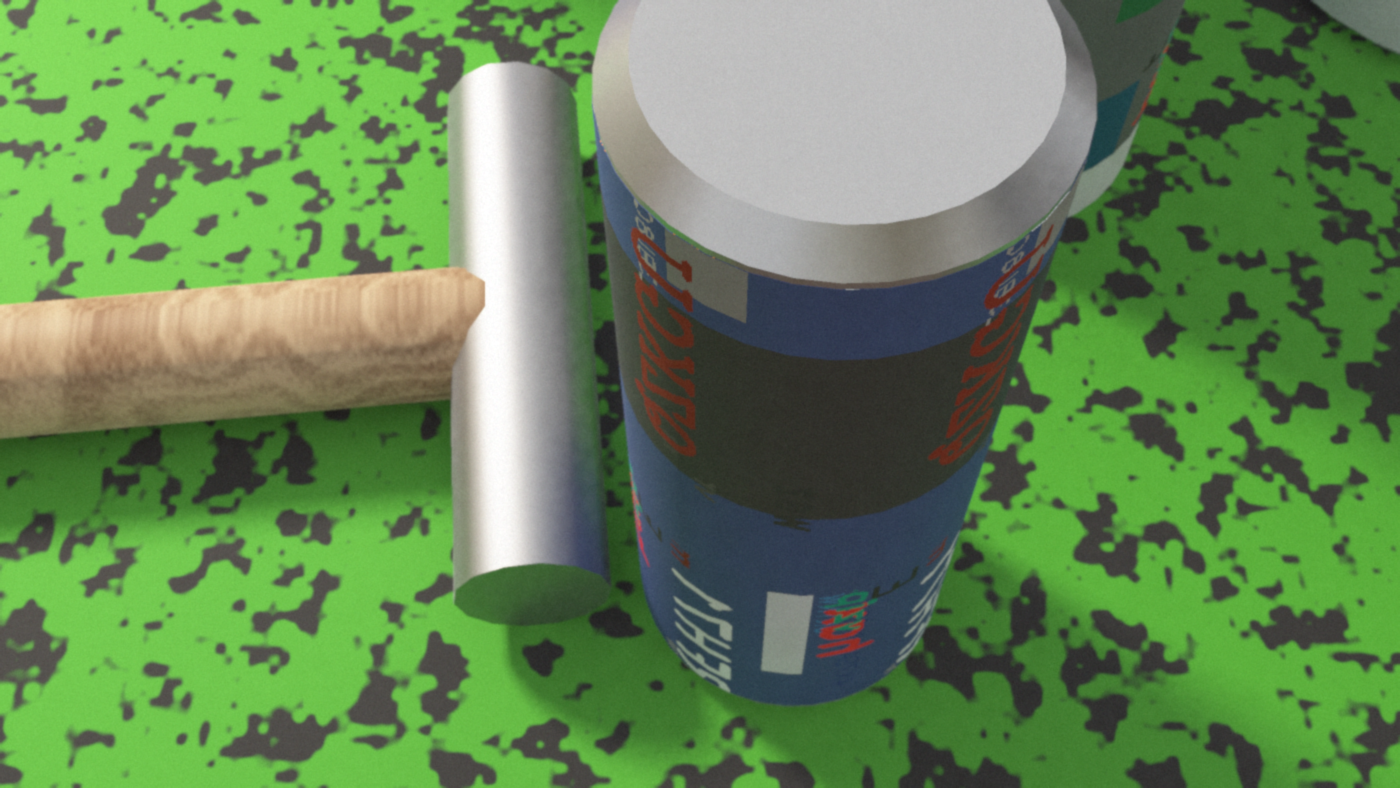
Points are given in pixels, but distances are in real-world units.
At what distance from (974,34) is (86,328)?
0.180 metres

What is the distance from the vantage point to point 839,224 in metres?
0.140

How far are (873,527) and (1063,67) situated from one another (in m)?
0.067

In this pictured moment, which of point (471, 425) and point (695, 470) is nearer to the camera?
point (695, 470)

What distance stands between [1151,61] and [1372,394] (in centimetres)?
7.8

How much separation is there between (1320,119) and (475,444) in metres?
0.199

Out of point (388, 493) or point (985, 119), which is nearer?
point (985, 119)

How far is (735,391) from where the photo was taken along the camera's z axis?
6.44 inches

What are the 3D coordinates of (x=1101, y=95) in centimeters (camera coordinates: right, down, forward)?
(7.5, -5.6, 27.3)

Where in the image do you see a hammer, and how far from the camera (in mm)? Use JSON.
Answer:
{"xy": [393, 351], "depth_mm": 265}

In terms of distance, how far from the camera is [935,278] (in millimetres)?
142

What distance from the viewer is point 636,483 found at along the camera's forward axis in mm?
217

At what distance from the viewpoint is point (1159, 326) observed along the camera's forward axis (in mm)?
293

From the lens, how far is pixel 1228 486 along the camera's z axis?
275 millimetres

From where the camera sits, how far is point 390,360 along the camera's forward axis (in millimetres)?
266

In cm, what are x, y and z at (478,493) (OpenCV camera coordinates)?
(-3.7, 1.7, 24.8)

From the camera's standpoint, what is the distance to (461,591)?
246mm

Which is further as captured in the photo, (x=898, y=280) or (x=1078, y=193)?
(x=1078, y=193)
